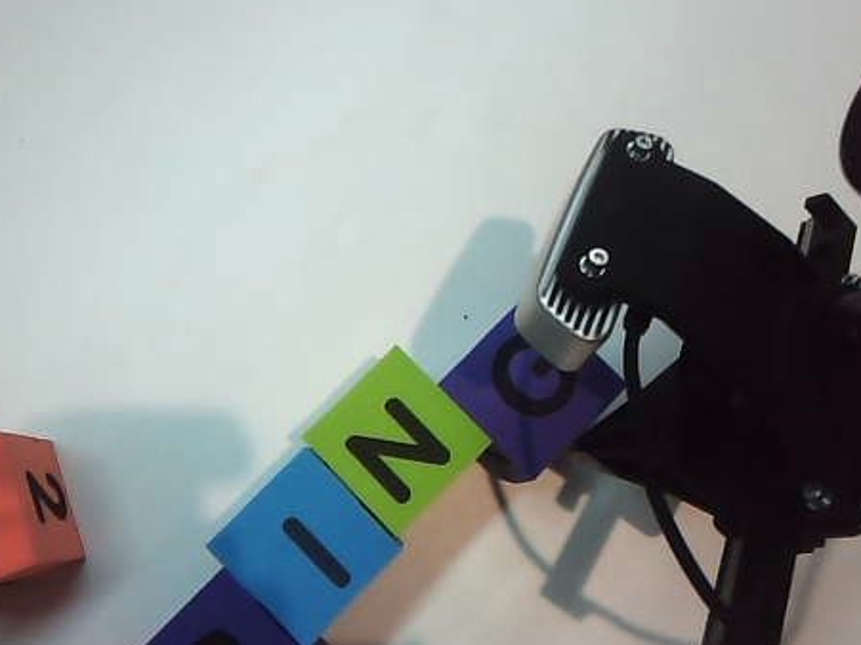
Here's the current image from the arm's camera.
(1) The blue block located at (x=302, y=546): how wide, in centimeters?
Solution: roughly 5.0 centimeters
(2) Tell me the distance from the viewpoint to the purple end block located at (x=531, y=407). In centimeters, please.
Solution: roughly 31.5 centimeters
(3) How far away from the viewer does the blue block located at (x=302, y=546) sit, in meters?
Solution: roughly 0.307 meters
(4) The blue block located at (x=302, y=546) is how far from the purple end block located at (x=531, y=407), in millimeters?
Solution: roughly 96 millimeters
